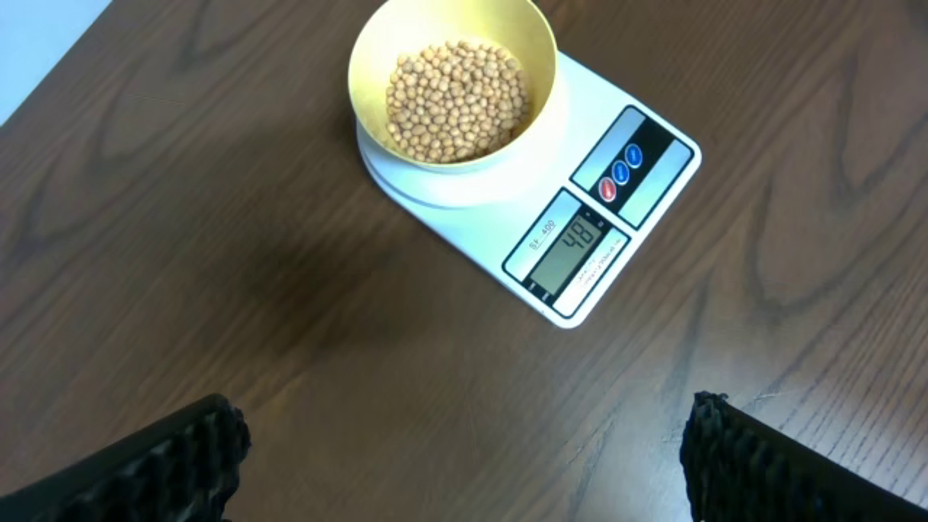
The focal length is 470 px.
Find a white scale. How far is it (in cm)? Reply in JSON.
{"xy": [553, 215], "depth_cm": 30.3}
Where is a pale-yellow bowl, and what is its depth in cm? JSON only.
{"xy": [411, 23], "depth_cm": 29.1}
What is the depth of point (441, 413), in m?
0.304
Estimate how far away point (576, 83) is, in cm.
31.8
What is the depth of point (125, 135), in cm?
37.8
